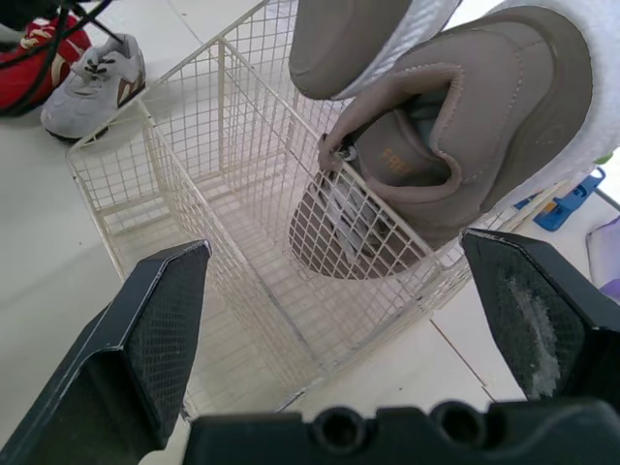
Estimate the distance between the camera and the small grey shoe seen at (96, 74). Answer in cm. 44.0
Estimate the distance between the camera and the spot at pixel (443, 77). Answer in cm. 15.0
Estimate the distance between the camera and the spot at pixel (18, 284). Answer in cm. 33.6
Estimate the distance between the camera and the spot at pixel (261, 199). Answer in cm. 44.5
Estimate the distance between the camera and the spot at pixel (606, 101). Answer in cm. 13.2
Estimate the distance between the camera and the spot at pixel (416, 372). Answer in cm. 36.0
